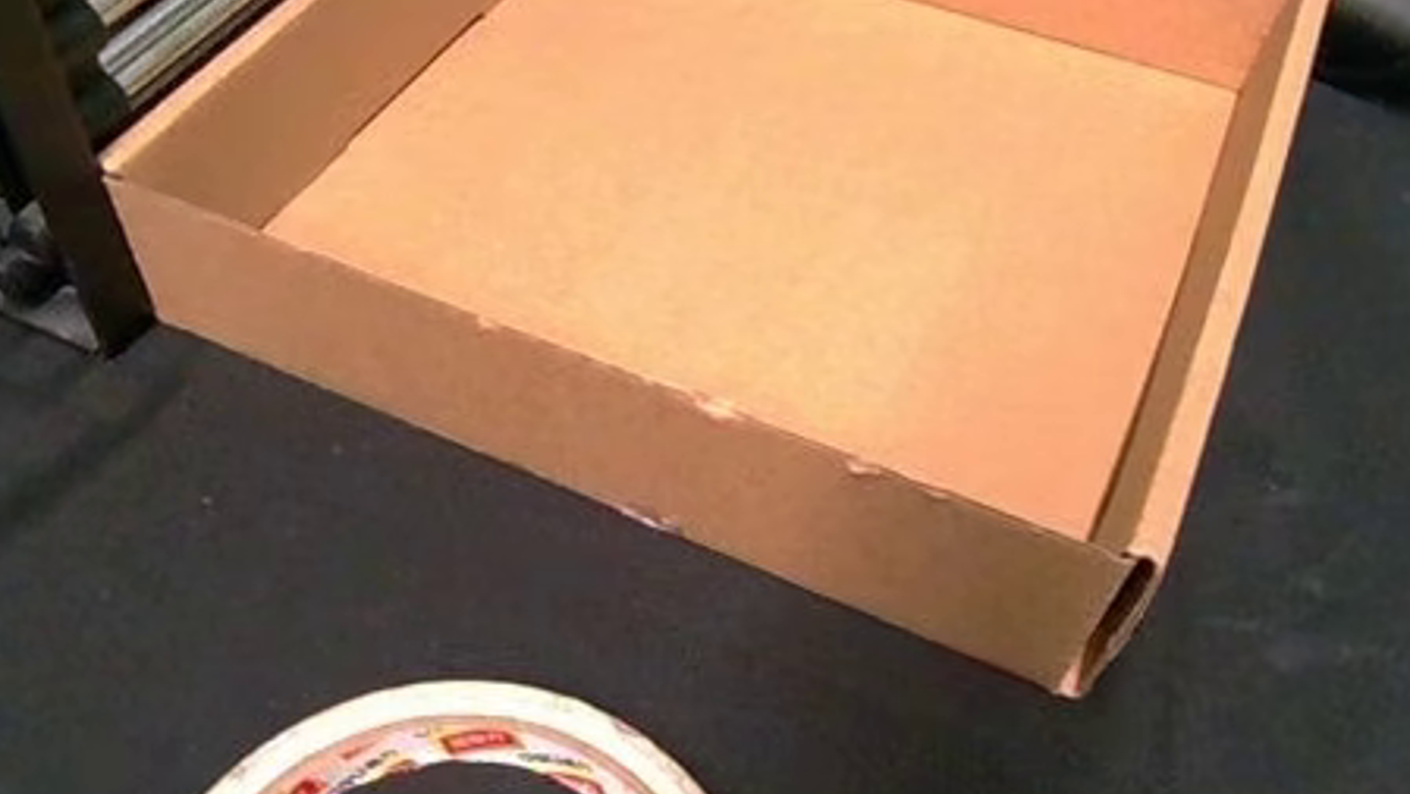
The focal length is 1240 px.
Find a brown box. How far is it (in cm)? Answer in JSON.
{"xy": [792, 183], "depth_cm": 28.6}
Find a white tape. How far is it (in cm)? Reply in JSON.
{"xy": [394, 732], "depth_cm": 19.5}
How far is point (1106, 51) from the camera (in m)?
0.321
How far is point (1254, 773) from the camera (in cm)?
19.8
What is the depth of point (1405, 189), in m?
0.289
